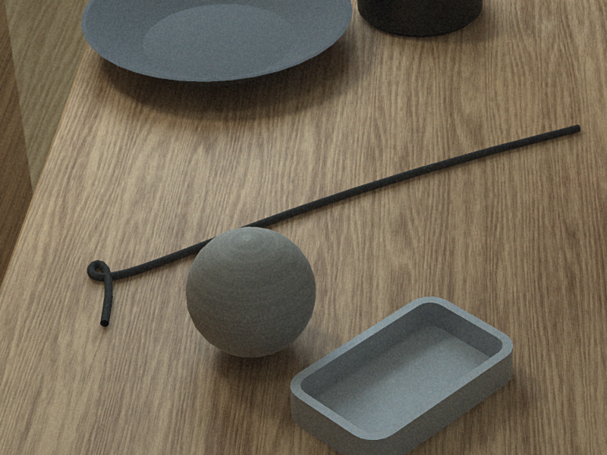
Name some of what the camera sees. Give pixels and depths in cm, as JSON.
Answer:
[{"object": "ball", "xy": [250, 292], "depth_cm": 88.2}]

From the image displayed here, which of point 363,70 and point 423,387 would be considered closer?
point 423,387

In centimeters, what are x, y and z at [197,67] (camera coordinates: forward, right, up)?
(116.5, -6.9, 10.4)

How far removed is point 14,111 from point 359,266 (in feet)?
3.575

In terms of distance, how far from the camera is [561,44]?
3.874 feet

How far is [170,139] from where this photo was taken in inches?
43.34

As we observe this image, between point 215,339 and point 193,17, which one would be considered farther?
point 193,17

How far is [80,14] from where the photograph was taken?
2955 mm

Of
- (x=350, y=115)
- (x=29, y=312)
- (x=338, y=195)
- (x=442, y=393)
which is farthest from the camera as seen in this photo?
(x=350, y=115)

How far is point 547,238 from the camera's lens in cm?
100.2

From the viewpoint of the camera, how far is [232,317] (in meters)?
0.885

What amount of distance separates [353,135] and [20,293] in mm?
240

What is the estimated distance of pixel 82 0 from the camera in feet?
9.830

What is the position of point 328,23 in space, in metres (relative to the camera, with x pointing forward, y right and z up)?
(1.183, 0.016, 0.135)

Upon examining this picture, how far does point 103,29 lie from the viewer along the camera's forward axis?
3.882 ft

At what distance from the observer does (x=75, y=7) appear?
2975 millimetres

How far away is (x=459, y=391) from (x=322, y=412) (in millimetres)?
69

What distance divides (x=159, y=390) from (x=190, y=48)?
34.4cm
